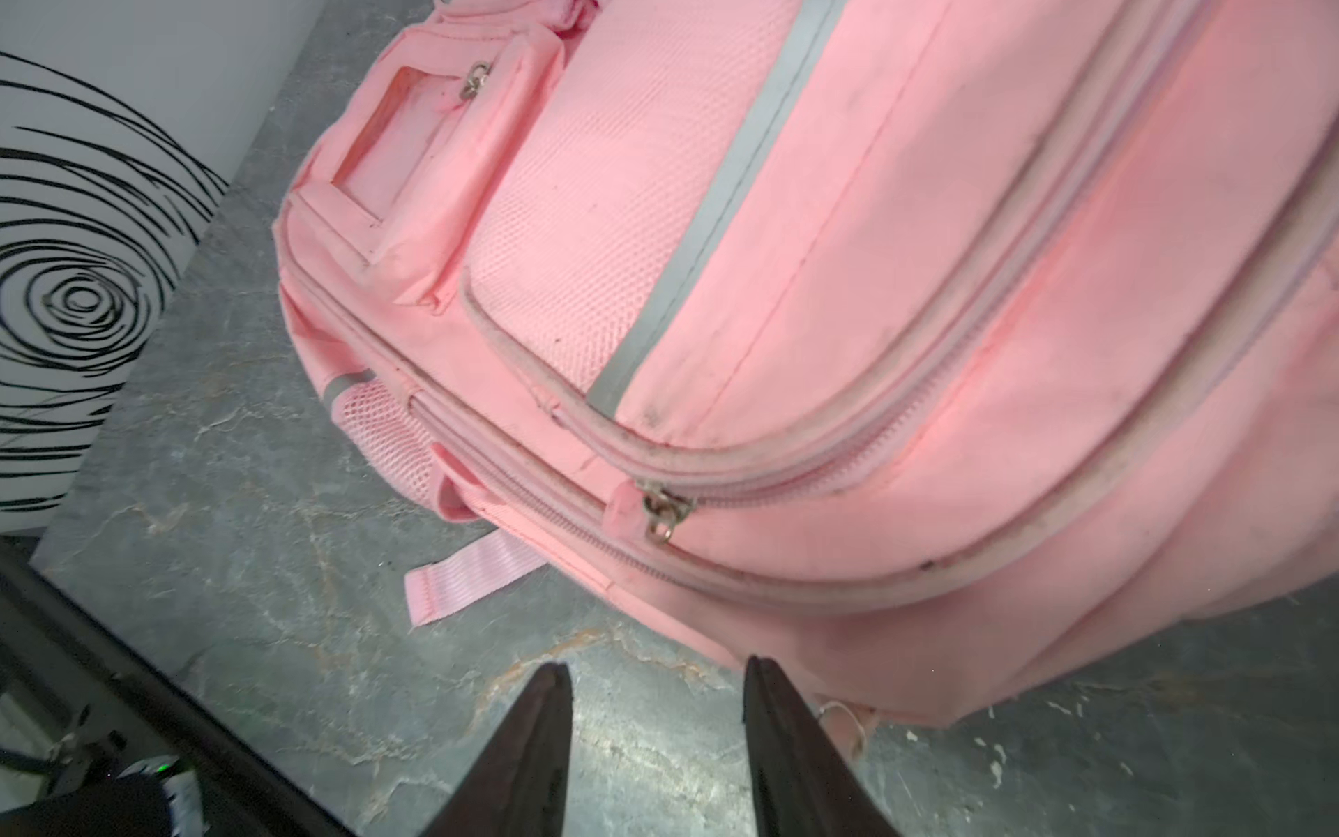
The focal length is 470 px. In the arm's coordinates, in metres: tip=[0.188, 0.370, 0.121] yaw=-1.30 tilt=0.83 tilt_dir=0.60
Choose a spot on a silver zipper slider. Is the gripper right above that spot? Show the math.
Silver zipper slider: at (667, 507)
Spot straight below the gripper: (738, 625)
Error right in the image ≈ 0.001 m
Error up in the image ≈ 0.034 m
Image right, in the arm's axes = (cos(yaw), sin(yaw)) = (cos(-1.30), sin(-1.30)) = (0.267, -0.964)
Image up, in the arm's axes = (-sin(yaw), cos(yaw)) = (0.964, 0.267)
Move = error right × image right + error up × image up = 0.001 × (0.267, -0.964) + 0.034 × (0.964, 0.267) = (0.033, 0.008) m
Goal = tip + move = (0.188, 0.370) + (0.033, 0.008) = (0.221, 0.378) m
Length of the move = √(0.033² + 0.008²) = 0.034 m
Lined up (within 0.02 m)? 0.034 ≥ 0.02, so no
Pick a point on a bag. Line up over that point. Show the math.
Bag: at (844, 309)
Spot straight below the gripper: (738, 625)
Error right in the image ≈ 0.045 m
Error up in the image ≈ 0.069 m
Image right, in the arm's axes = (cos(yaw), sin(yaw)) = (cos(-1.30), sin(-1.30)) = (0.267, -0.964)
Image up, in the arm's axes = (-sin(yaw), cos(yaw)) = (0.964, 0.267)
Move = error right × image right + error up × image up = 0.045 × (0.267, -0.964) + 0.069 × (0.964, 0.267) = (0.079, -0.025) m
Goal = tip + move = (0.188, 0.370) + (0.079, -0.025) = (0.267, 0.345) m
Length of the move = √(0.079² + (-0.025)²) = 0.083 m
Lined up already (within 0.02 m)? 0.083 ≥ 0.02, so no
